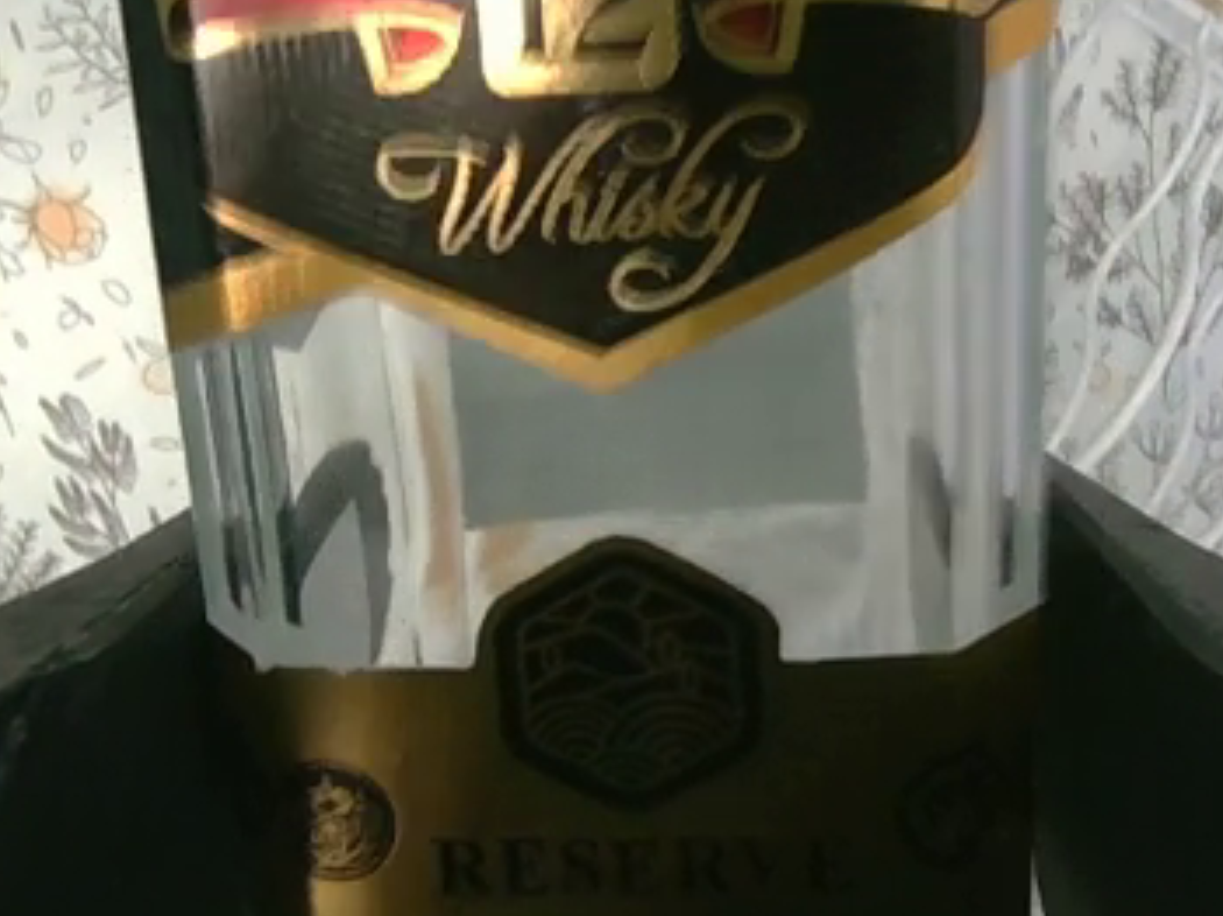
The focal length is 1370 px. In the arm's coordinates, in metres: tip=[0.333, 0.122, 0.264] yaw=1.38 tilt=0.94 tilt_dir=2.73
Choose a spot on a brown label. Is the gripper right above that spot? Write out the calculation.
Brown label: at (641, 826)
Going straight down, the gripper lands at: (651, 476)
Offset right in the image ≈ -0.015 m
Offset up in the image ≈ -0.019 m
Image right, in the arm's axes = (cos(yaw), sin(yaw)) = (cos(1.38), sin(1.38)) = (0.190, 0.982)
Image up, in the arm's axes = (-sin(yaw), cos(yaw)) = (-0.982, 0.190)
Move = offset right * image right + offset up * image up = -0.015 * (0.190, 0.982) + (-0.019) * (-0.982, 0.190) = (0.016, -0.018) m
Goal = tip + move = (0.333, 0.122) + (0.016, -0.018) = (0.349, 0.104) m
Length of the move = sqrt(0.016^2 + (-0.018)^2) = 0.024 m
Lined up (within 0.02 m)? 0.024 >= 0.02, so no
